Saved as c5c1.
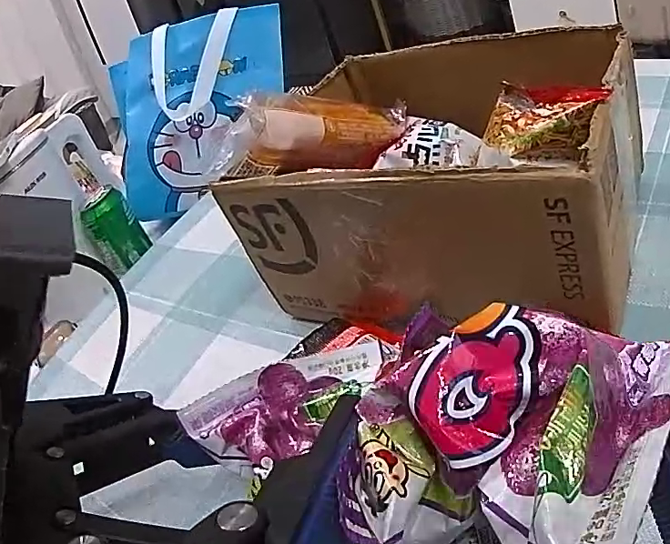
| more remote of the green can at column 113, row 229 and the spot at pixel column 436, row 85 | The green can at column 113, row 229. |
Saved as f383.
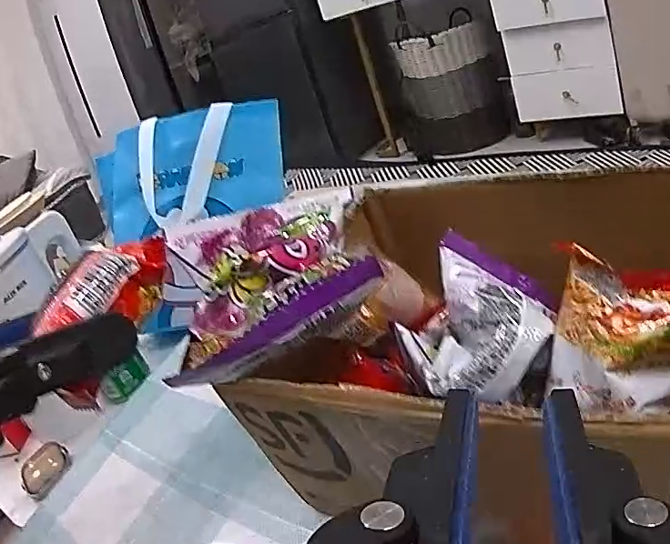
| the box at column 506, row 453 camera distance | 169 millimetres. |
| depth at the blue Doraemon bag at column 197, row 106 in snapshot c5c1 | 722 millimetres. |
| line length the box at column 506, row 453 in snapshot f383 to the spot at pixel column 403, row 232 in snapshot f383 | 196 millimetres. |
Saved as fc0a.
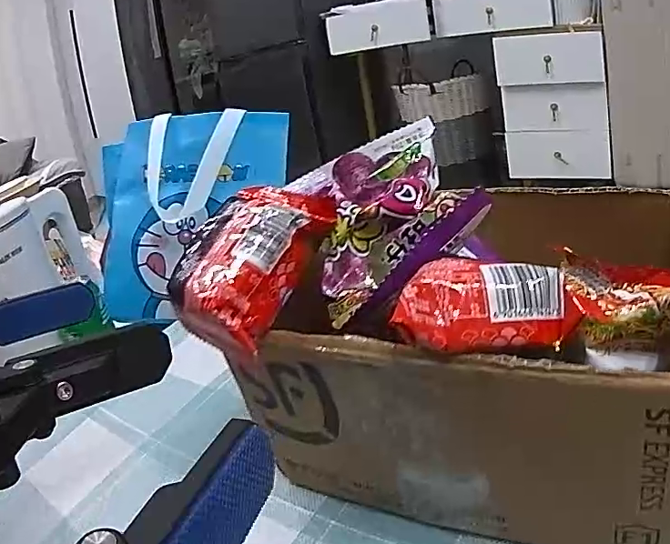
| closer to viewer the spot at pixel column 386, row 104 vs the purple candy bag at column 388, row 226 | The purple candy bag at column 388, row 226. |
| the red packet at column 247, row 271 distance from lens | 235 millimetres. |
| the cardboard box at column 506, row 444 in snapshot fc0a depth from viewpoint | 197 millimetres. |
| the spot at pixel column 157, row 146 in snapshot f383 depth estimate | 688 millimetres. |
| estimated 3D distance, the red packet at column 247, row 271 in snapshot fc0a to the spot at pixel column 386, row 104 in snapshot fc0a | 2211 millimetres. |
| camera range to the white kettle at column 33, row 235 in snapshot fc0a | 650 millimetres. |
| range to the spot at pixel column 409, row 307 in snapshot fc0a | 186 millimetres. |
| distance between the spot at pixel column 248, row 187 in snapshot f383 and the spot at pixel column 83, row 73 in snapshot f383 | 3232 millimetres. |
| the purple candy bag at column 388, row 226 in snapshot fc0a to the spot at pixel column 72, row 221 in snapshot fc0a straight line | 636 millimetres. |
